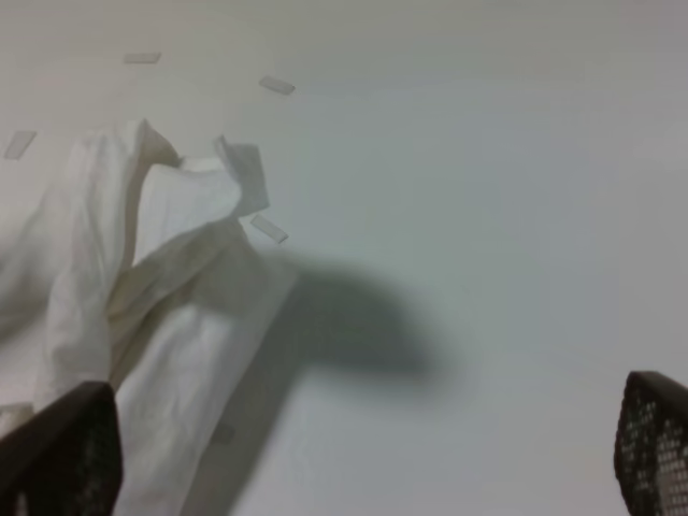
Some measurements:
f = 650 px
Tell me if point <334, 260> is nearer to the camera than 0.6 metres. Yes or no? yes
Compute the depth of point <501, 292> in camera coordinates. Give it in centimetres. 40.2
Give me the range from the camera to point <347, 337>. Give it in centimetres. 39.6
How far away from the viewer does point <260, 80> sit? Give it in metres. 0.537
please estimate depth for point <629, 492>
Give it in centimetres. 11.6
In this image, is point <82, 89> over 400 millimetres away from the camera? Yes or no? yes
